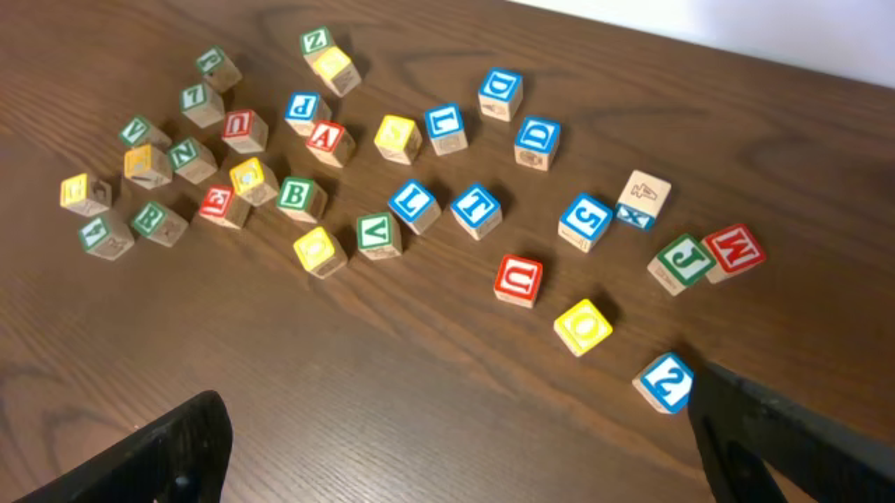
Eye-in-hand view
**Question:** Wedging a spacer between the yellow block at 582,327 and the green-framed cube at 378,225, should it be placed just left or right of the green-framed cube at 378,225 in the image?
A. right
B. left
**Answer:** A

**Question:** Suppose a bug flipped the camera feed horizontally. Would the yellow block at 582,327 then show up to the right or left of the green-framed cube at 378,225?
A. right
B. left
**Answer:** B

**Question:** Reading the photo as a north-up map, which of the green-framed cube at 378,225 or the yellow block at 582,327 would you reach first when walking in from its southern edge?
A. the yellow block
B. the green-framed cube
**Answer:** A

